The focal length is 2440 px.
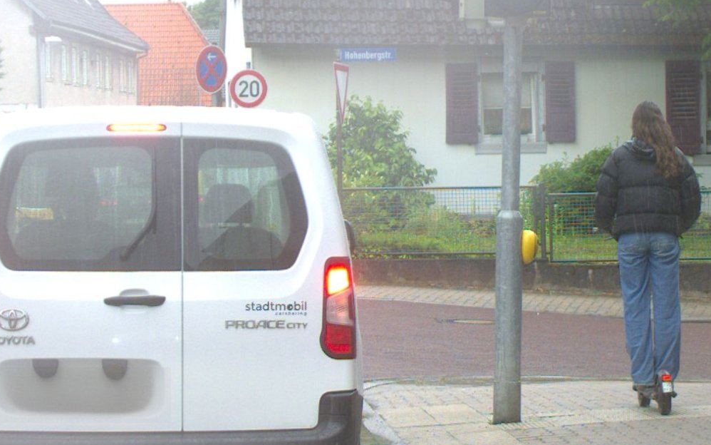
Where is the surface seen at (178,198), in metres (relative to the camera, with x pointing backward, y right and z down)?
(-9.72, -0.71, -0.10)

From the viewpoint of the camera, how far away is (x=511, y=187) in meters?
38.6

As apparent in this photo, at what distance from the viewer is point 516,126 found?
38954mm

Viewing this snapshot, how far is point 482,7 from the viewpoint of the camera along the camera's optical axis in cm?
1446

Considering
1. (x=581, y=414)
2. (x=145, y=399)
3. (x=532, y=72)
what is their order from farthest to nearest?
(x=532, y=72) → (x=581, y=414) → (x=145, y=399)

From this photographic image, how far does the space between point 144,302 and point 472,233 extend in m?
23.0

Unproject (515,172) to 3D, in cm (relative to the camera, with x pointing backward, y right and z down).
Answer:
(-3859, 252, -77)

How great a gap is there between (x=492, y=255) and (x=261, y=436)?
1912 cm

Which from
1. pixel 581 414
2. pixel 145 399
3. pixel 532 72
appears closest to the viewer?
pixel 145 399

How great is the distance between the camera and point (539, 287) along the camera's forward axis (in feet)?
93.7

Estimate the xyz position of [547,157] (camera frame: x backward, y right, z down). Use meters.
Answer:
(-38.60, 3.03, -1.01)

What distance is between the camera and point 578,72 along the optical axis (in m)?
38.6

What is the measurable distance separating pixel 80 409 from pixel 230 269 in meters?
0.81

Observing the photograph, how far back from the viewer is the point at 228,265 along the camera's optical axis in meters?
9.74

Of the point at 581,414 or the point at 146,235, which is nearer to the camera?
the point at 146,235

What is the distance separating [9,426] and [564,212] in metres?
26.5

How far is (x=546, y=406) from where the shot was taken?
52.2 ft

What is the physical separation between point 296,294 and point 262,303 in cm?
14

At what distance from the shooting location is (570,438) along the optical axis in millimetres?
14076

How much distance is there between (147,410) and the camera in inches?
383

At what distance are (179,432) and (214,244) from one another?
76 cm

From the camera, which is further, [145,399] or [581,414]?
[581,414]
